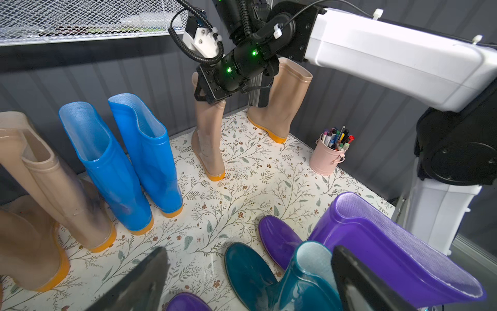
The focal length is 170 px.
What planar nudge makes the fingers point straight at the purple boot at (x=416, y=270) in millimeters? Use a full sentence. Aiming the tool tip at the purple boot at (x=416, y=270) without moving forward requires 186 mm to the right and 105 mm down.
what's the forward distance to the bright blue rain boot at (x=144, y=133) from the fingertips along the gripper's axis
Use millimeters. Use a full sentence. The remaining forward travel before the fingers are even with the bright blue rain boot at (x=144, y=133) is 223 mm.
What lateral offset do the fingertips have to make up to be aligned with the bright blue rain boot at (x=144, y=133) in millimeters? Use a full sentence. To be in line with the bright blue rain boot at (x=144, y=133), the fingertips should slide 181 mm to the left.
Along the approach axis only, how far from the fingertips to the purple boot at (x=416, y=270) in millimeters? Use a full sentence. To be level with the purple boot at (x=416, y=270), the gripper must still advance 55 mm.
